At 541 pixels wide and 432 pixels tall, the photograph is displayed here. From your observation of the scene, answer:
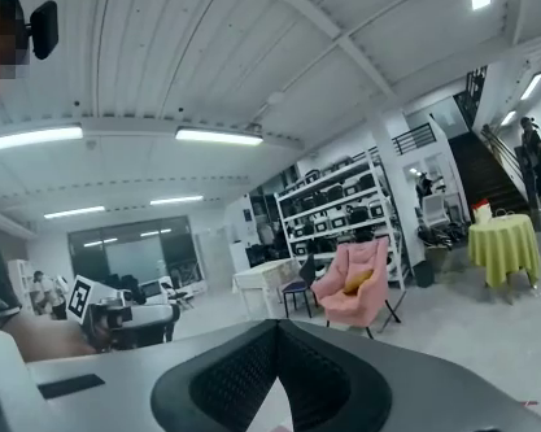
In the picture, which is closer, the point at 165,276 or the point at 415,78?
the point at 415,78

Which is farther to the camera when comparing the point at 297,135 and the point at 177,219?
the point at 177,219

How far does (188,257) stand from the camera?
4762mm

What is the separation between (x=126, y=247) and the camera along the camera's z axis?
163.93 inches

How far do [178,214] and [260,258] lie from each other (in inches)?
94.33

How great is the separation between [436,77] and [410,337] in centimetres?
327.0

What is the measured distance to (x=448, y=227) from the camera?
2.49 meters

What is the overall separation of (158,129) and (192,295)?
12.917 ft

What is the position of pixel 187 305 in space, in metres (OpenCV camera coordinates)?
(-1.997, 2.110, 4.266)

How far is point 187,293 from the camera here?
14.428ft

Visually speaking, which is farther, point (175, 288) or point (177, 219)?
point (177, 219)

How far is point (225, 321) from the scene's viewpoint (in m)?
2.90

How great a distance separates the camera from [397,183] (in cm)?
254.8

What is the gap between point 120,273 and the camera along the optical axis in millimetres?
3958

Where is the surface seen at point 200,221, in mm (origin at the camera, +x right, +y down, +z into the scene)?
(-1789, 127, 4894)

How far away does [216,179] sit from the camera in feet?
14.66

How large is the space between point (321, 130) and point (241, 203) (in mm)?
2946

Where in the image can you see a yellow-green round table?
(504, 248)
